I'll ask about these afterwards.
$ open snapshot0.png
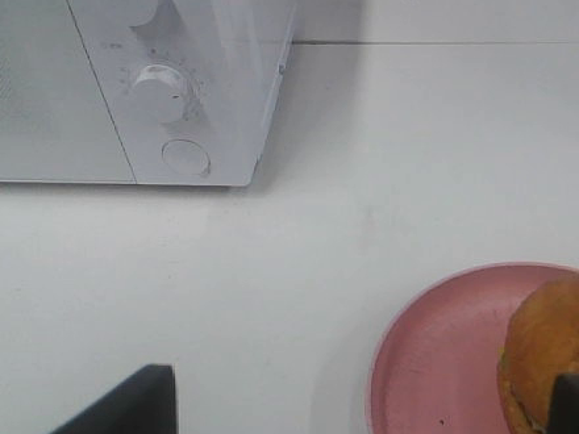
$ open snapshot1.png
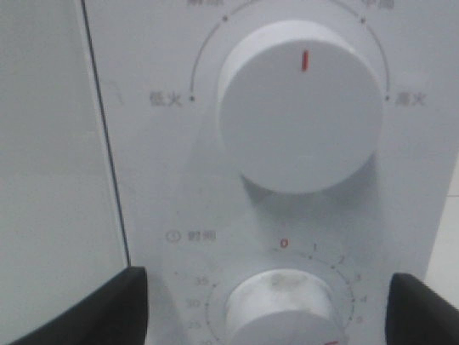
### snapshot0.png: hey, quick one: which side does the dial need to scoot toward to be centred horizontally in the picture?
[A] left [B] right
[B] right

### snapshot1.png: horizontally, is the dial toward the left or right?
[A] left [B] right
[B] right

